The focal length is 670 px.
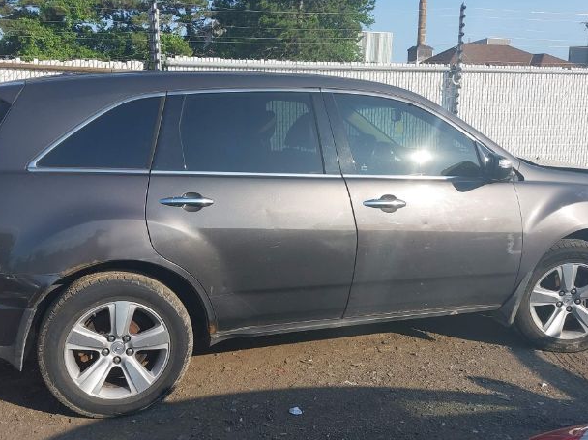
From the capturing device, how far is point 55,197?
359 centimetres

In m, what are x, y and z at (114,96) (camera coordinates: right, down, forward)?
(-1.03, -0.71, 3.84)

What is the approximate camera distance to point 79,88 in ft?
12.6

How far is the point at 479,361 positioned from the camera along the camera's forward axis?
4573mm

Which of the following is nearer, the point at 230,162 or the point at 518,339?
the point at 230,162

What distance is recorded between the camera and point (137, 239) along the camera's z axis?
12.0 feet

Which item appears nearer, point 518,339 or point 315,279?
point 315,279

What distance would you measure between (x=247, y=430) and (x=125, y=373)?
0.75 meters

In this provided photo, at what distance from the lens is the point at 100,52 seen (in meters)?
26.1

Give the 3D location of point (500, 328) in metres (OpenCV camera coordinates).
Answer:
(1.61, 0.85, 5.26)

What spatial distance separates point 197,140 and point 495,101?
645 centimetres

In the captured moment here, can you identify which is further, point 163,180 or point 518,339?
point 518,339

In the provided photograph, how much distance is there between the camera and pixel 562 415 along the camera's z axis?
3.82 m

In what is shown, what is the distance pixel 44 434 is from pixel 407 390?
82.7 inches

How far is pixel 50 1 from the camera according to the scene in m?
30.0

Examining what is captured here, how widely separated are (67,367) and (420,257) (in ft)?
7.21

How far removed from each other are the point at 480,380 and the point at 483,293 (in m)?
0.58

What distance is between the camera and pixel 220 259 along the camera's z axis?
3840mm

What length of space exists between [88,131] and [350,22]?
94.5 feet

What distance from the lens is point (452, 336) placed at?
5.06 metres

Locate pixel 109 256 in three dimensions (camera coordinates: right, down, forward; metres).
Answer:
(-1.00, 0.20, 3.63)
